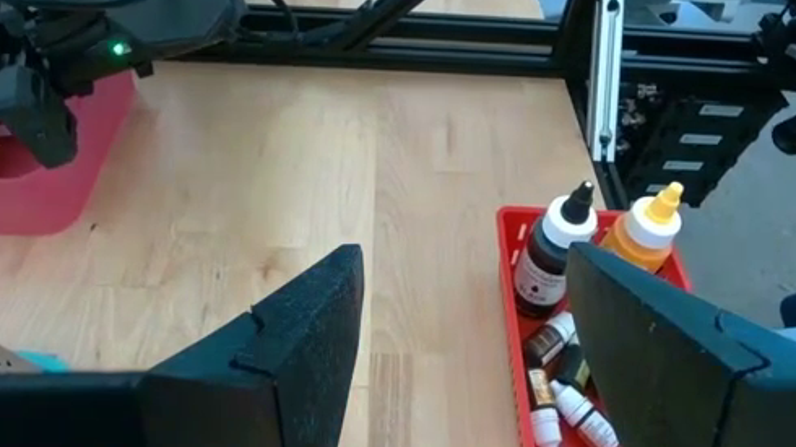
How far ahead, along the approach direction, is the orange-yellow squeeze bottle at (639,238) from the gripper fingers?
Options: 17 centimeters | 34 centimeters
Answer: 17 centimeters
What's the horizontal offset of the pink bin at (10,197) from the tool tip in this view?
Options: right by 26 centimeters | left by 26 centimeters
Answer: left by 26 centimeters
Which way is the orange-yellow squeeze bottle at (639,238), left or right of the gripper jaws?
Options: right | left
Answer: right
how much to nudge the hand left or right for the yellow cap at (663,205)
Options: left by 12 centimeters | right by 12 centimeters
Answer: right by 12 centimeters
